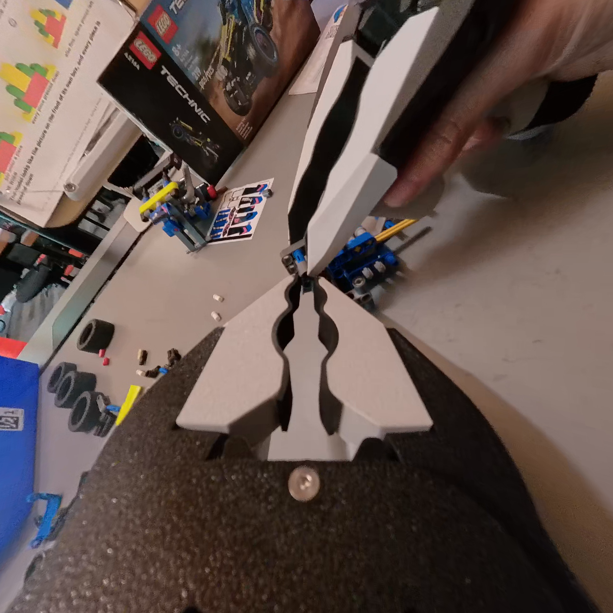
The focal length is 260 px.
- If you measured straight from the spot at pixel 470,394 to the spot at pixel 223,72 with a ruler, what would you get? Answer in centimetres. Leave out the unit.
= 39.3
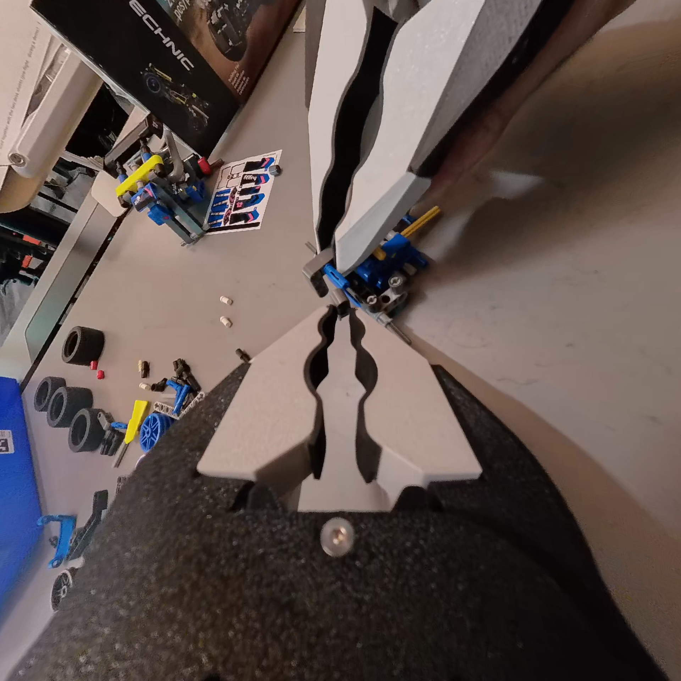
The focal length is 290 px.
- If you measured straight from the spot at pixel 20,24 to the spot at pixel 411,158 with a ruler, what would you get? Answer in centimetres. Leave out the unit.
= 41.2
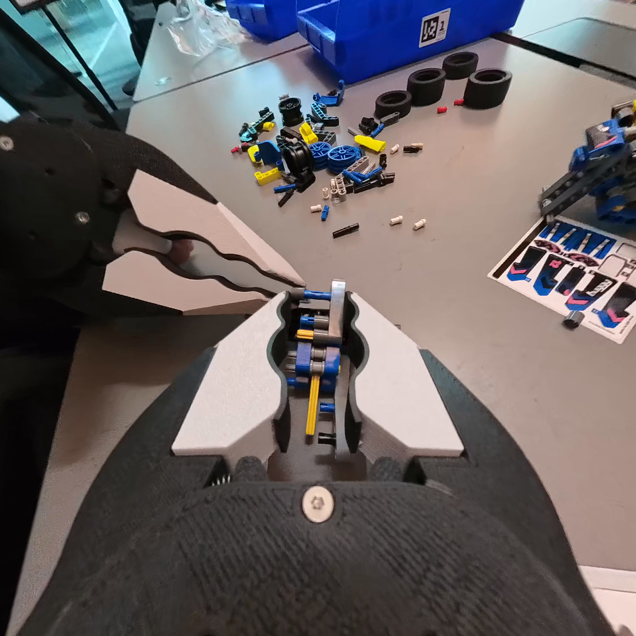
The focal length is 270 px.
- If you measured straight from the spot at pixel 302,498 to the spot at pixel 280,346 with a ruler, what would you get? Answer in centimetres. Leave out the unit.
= 5.9
